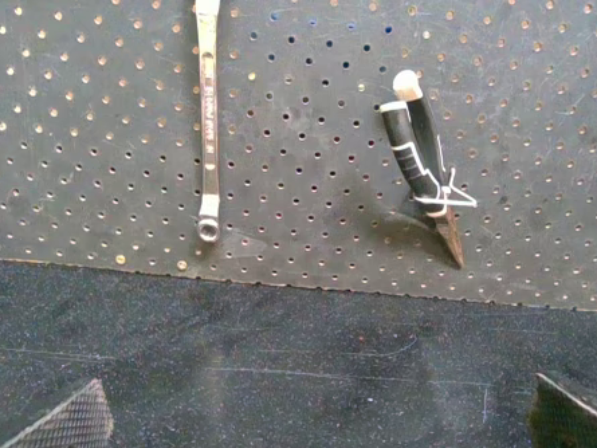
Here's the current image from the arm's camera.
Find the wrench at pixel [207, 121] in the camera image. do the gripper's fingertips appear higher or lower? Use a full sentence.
The gripper's fingertips are lower in the camera image.
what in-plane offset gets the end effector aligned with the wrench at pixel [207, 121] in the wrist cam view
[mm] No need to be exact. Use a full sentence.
The lateral and vertical move bringing the gripper in line with the wrench at pixel [207, 121] is 87 mm to the left and 13 mm up.
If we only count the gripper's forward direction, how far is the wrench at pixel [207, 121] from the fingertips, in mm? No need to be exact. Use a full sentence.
The gripper's remaining advance to be level with the wrench at pixel [207, 121] is 240 mm.
